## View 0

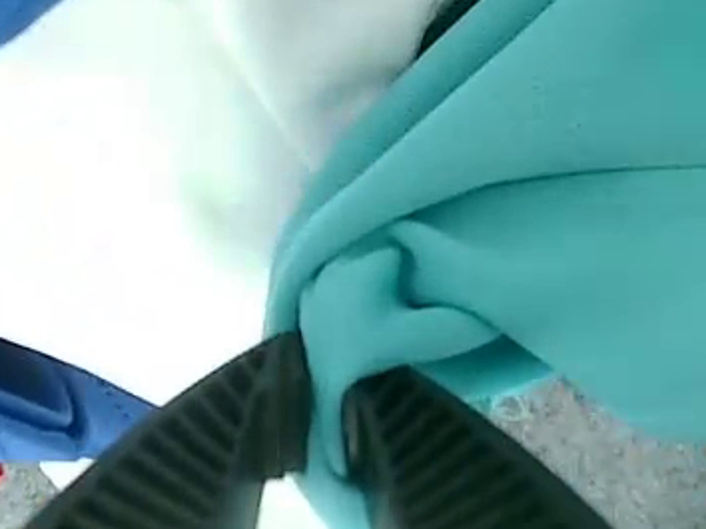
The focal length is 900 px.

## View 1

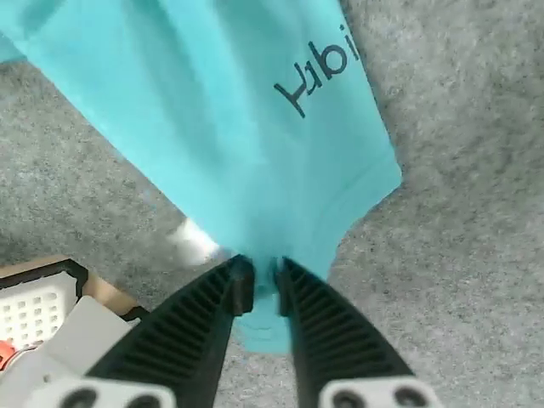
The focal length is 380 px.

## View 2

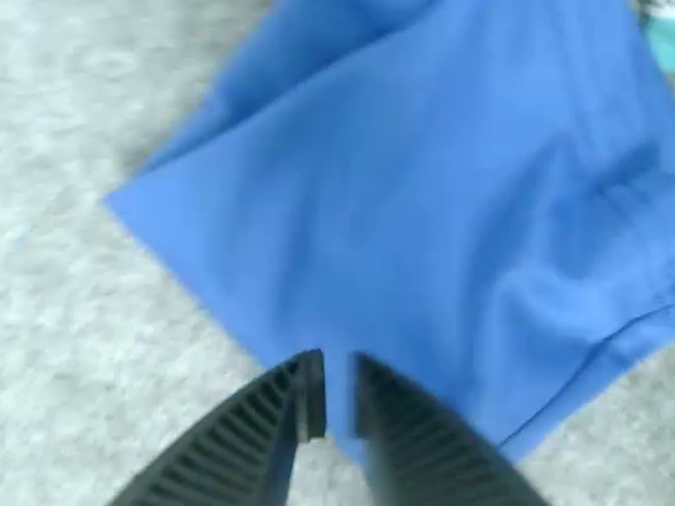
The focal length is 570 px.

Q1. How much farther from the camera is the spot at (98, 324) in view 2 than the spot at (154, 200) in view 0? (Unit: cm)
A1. 10.0 centimetres

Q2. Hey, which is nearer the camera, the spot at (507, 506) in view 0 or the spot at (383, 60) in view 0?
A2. the spot at (507, 506) in view 0

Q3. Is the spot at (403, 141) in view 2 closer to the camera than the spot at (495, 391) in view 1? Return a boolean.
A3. true

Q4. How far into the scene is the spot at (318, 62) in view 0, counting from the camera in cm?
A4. ~14.1 centimetres

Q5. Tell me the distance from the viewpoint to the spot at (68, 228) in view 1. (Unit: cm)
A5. ~23.1 centimetres

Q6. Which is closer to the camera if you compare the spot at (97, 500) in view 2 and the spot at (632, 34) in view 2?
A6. the spot at (632, 34) in view 2

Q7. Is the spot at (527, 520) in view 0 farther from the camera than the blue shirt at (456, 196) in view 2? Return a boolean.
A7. false

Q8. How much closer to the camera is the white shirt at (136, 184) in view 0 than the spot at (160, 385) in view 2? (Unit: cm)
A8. 10.4 centimetres

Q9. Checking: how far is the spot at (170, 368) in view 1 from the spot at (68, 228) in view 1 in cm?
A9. ~18.1 centimetres

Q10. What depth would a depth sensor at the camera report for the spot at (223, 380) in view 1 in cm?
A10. ~28.5 centimetres

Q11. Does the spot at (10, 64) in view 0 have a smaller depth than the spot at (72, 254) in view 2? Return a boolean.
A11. true

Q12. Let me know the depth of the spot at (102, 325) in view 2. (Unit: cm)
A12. ~23.1 centimetres

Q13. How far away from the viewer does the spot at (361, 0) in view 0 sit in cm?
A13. ~14.6 centimetres

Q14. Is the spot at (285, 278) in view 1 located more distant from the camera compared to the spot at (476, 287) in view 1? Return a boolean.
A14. false

